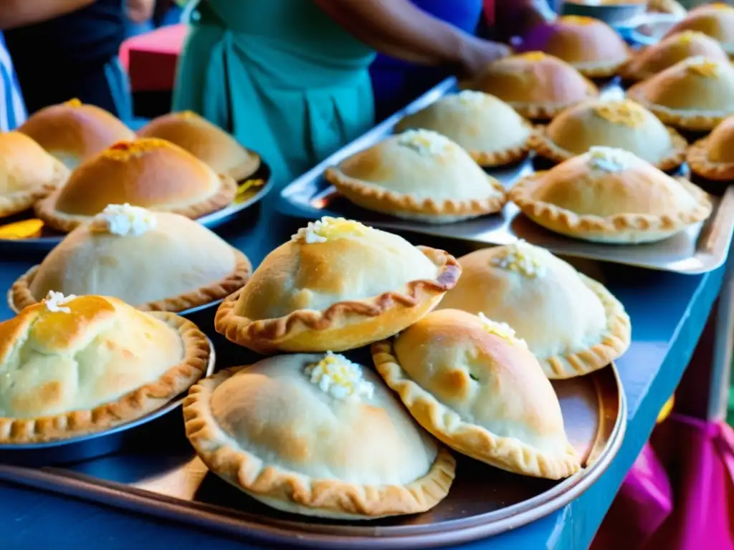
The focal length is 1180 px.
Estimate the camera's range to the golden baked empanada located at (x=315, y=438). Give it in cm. It's roughly 56.6 cm from the lens.
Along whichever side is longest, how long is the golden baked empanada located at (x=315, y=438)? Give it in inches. Roughly 5.3 in.
